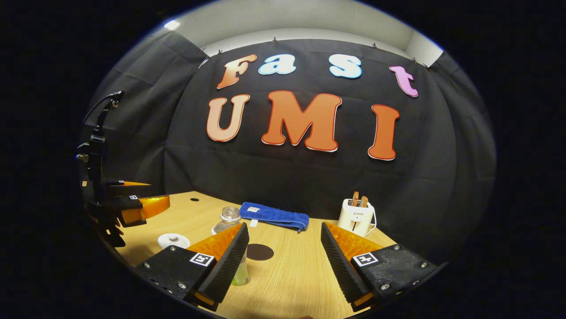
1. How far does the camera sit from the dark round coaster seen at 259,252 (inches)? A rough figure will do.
14in.
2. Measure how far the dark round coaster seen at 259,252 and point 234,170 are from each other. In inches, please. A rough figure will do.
20in
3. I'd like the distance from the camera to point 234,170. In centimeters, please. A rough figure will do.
Its depth is about 74cm.
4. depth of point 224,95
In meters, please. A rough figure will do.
It's 0.75m away.
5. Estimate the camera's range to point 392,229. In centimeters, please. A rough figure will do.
Around 53cm.
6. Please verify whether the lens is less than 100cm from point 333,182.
yes
